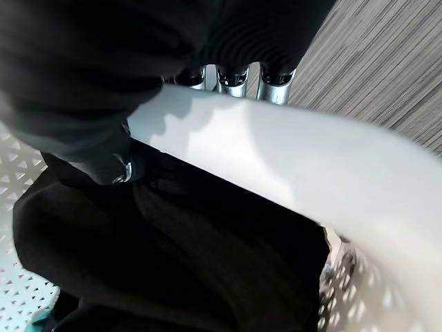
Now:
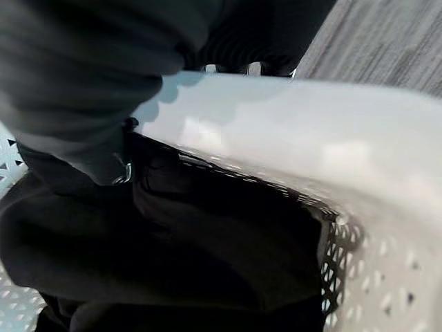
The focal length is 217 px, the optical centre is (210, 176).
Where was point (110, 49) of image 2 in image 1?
on the gripper
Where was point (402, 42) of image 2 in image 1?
[357, 32]
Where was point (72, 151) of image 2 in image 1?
on the gripper
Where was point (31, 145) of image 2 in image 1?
on the gripper
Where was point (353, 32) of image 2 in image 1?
[327, 20]
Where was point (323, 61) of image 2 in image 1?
hidden
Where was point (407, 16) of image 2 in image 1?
[366, 12]
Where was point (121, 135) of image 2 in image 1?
on the gripper
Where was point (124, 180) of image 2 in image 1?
on the gripper
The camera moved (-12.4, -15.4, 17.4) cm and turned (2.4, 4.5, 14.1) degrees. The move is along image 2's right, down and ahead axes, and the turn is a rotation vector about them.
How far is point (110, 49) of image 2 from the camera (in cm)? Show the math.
Same point in image 1: it moves with the camera, so can't triangulate
Depth by eye ~ 4.1 cm
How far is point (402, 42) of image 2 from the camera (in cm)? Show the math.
Same point in image 1: (357, 32)
Lens distortion: small
With the camera's turn undone = (357, 32) rotated by (-2.4, -4.5, -14.1) degrees = (295, 23)
Shift in x = 295 - 402 = -107 px
Pixels from centre = 295 - 210 = 85 px
Depth = (focal length * move right - pixels from centre * move ahead) / shift = (217 * (-12.4) - 85 * 17.4) / (-107) = (-2690.8 - 1479) / (-107) = -4169.8 / (-107) = 39.0 cm
